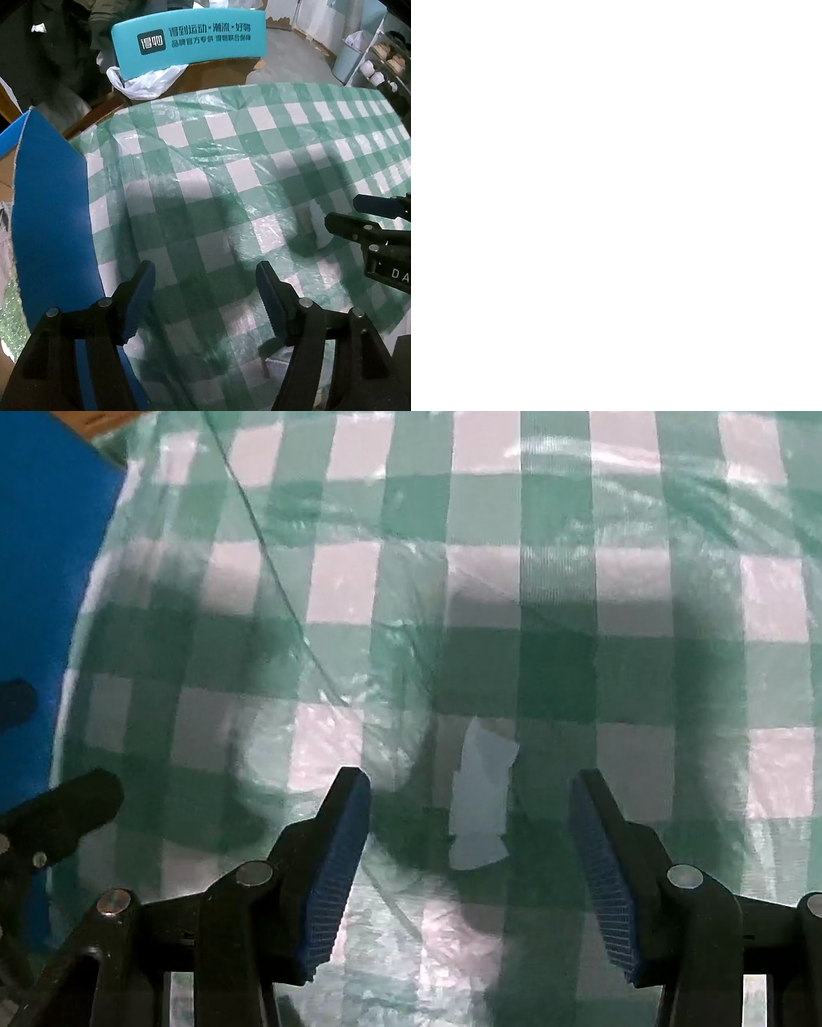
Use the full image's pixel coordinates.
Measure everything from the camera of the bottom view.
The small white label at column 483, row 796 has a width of 2.0 centimeters.
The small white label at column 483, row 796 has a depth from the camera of 17.2 centimeters.
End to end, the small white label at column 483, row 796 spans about 5.1 centimeters.
